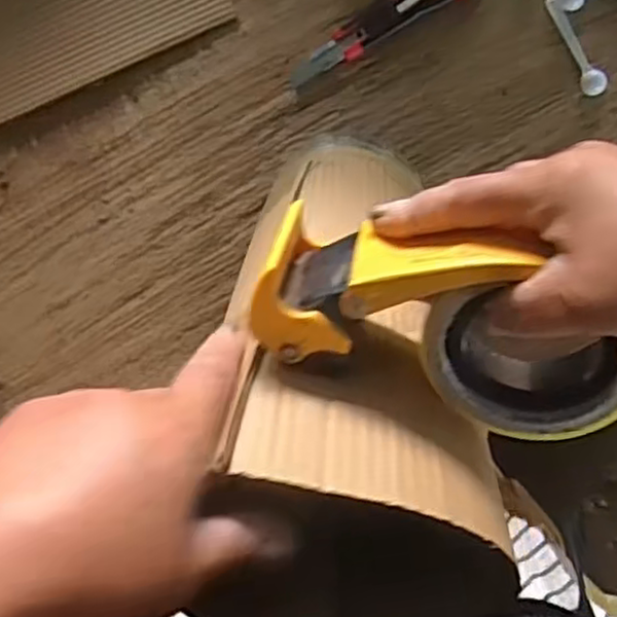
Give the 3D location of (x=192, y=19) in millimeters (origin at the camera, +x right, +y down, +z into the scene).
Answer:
(-107, -268, 666)

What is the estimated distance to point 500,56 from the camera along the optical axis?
24.43 inches

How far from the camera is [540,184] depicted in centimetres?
27.5

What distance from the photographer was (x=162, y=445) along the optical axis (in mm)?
260

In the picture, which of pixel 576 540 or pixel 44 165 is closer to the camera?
pixel 44 165

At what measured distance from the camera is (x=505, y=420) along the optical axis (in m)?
0.337

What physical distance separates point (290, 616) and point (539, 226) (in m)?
0.199

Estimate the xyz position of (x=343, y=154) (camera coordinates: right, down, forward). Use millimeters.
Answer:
(27, -116, 544)

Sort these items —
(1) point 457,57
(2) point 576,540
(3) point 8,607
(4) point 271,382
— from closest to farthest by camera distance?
(3) point 8,607, (4) point 271,382, (1) point 457,57, (2) point 576,540

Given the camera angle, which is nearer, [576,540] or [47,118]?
[47,118]

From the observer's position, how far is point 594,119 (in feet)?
2.005

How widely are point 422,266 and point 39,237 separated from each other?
1.678ft

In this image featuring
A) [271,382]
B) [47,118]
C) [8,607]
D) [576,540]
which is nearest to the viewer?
[8,607]

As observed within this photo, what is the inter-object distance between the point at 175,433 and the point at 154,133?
18.72 inches

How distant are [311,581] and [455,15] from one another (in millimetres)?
481

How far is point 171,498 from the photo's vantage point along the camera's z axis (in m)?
0.253

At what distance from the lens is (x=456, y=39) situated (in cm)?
62.0

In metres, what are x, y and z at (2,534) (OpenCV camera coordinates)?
(-0.092, 0.068, 0.223)

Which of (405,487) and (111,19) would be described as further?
(111,19)

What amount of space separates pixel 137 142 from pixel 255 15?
0.527ft

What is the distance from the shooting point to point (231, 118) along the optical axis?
2.183ft

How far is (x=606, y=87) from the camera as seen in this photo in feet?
2.007
